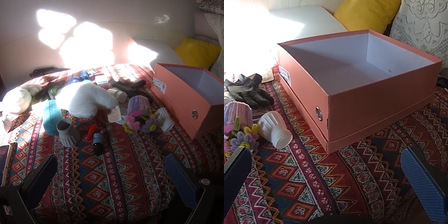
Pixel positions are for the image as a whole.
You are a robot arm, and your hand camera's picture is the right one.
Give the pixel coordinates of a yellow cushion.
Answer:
(366, 11)

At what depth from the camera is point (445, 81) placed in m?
0.59

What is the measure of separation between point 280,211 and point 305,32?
663 mm

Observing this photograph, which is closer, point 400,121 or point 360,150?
point 360,150

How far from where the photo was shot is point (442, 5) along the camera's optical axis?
56.2cm

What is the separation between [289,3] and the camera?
0.85m

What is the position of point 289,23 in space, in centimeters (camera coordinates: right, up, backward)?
(-19.6, 37.1, -75.8)

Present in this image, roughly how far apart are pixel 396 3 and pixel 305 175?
30.49 inches

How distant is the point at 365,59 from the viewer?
0.69 m

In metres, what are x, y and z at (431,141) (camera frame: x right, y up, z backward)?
(0.214, -0.068, -0.402)

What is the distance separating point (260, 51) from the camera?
0.80 metres

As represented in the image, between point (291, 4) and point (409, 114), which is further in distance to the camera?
point (291, 4)

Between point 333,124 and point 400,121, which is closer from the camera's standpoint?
point 333,124

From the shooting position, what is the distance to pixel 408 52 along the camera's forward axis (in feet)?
1.72

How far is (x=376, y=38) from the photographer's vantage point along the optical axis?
2.041ft

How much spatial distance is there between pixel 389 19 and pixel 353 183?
722 millimetres

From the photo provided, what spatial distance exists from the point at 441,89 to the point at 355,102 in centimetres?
38.5

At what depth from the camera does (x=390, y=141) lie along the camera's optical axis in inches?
14.84
